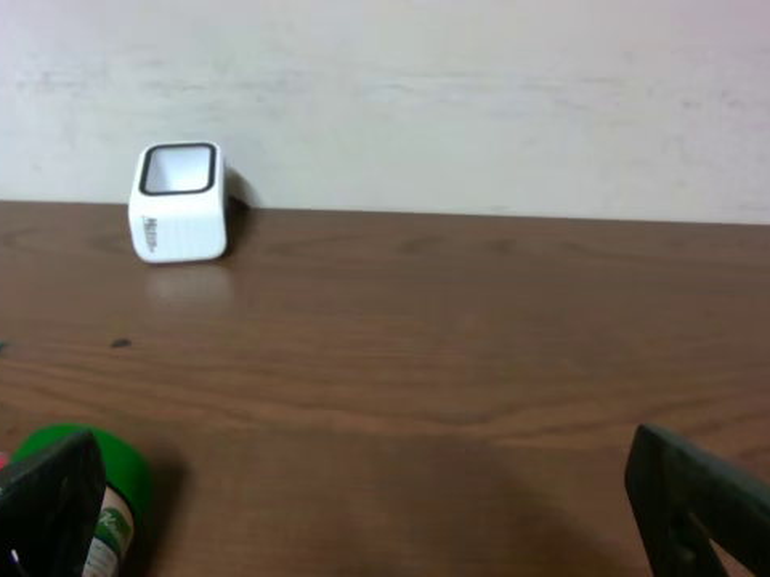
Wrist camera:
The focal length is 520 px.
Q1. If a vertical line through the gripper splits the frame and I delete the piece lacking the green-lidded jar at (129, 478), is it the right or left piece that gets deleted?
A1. right

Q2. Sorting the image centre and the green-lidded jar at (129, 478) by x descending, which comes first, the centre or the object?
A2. the centre

